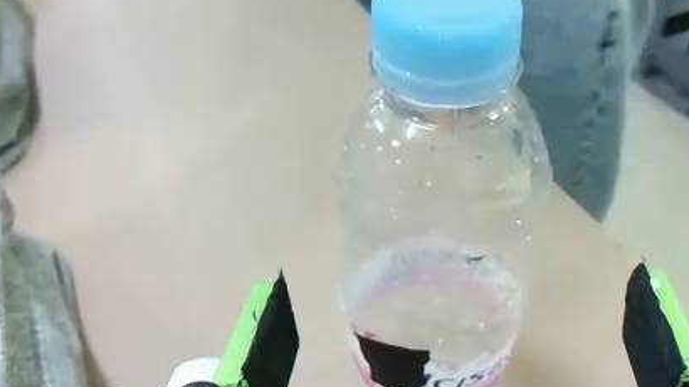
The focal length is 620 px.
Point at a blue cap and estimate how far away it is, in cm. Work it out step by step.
Position in the image: (447, 24)
Edges: (373, 36), (520, 36)
Size in the image = 520 - 373 = 147 px
Real size ≈ 2.9 cm
Depth = focal length * real size / size in the image = 620 * 2.9 / 147 = 12.2 cm
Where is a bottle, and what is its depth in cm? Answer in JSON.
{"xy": [442, 175], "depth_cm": 13.2}
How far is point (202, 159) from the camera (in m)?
0.35
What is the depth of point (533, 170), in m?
0.14
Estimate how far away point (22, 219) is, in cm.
31.7
